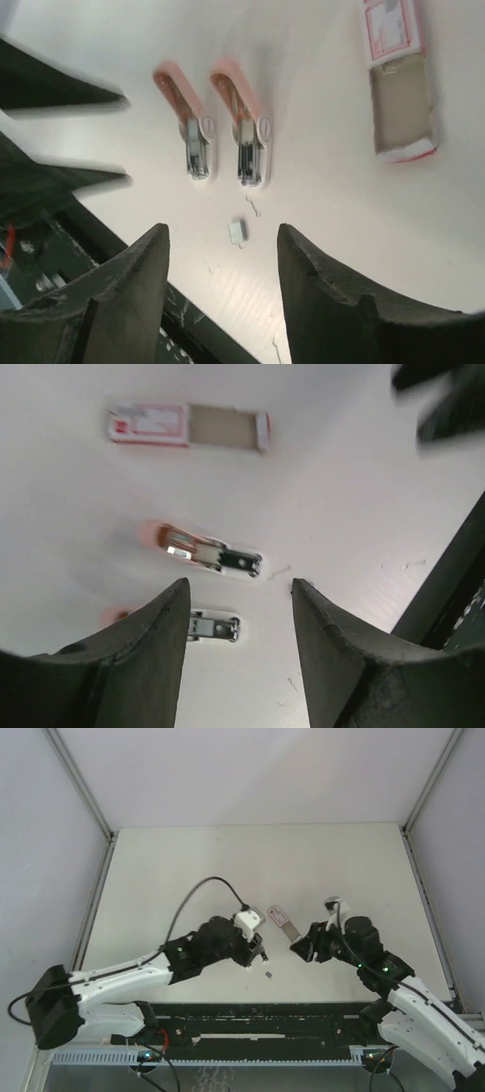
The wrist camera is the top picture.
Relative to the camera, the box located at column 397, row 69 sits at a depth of 25.7 centimeters.
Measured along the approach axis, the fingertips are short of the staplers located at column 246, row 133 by 14.3 centimeters.
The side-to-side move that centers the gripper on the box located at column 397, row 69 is 12.3 centimeters to the right.
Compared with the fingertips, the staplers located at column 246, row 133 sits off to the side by 1.8 centimeters to the right.
